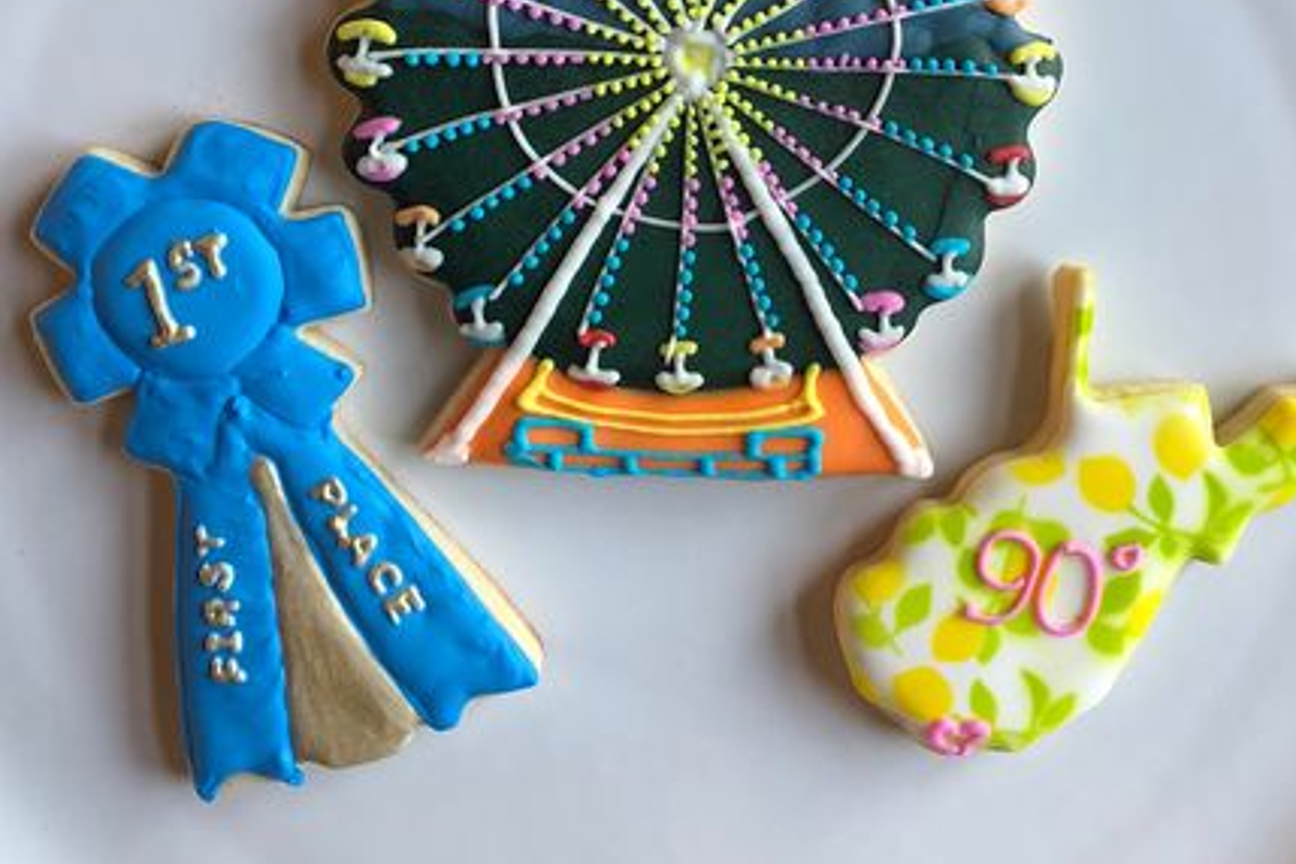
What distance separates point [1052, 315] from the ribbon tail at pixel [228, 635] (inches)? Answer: 5.2
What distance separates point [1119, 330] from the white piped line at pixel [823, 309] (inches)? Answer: 1.8
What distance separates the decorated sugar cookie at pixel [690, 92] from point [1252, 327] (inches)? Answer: 3.7
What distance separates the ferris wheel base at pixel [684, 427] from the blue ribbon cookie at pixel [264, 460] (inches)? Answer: 2.4
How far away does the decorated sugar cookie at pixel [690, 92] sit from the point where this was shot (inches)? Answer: 15.1
